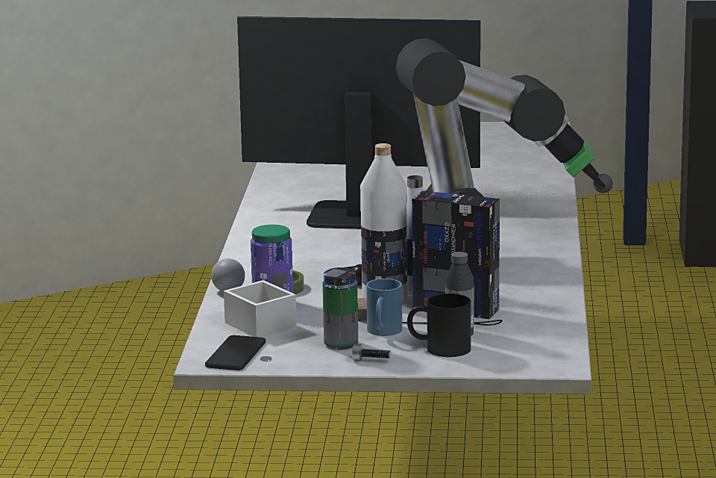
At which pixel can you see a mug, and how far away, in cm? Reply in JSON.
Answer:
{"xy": [446, 325], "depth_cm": 396.4}

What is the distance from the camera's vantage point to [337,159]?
4.734 meters

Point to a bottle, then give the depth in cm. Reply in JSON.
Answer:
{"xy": [383, 222], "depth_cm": 417.7}

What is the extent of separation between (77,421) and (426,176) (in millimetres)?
1365

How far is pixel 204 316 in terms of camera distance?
13.796 feet

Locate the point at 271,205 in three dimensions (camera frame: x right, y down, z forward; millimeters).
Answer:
(-190, -75, 4865)

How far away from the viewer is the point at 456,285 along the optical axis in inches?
159.15

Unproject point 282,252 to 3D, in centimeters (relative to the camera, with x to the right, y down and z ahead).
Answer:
(-14.4, 2.5, 418.9)

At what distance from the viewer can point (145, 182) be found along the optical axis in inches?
270.20

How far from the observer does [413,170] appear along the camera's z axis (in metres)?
5.097

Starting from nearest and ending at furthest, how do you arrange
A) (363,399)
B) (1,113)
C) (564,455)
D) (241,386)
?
(241,386) < (564,455) < (363,399) < (1,113)

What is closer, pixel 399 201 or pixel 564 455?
pixel 399 201

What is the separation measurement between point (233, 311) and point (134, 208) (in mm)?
2782

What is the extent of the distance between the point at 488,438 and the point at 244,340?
1.770m

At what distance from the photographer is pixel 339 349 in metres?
4.024

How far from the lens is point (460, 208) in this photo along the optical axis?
4.117 m

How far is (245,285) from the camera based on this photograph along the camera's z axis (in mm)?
4174

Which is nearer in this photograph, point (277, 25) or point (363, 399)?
point (277, 25)

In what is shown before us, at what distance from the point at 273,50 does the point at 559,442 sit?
1529 mm
